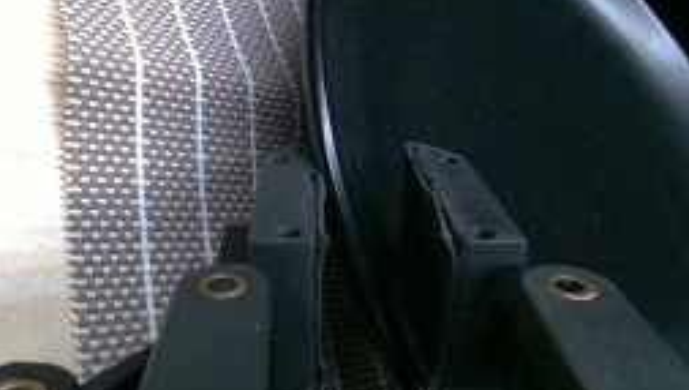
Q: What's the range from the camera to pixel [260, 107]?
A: 13 centimetres
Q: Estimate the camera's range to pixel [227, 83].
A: 13 centimetres
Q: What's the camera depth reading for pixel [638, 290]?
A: 19 centimetres
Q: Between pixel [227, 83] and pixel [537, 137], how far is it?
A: 11 centimetres
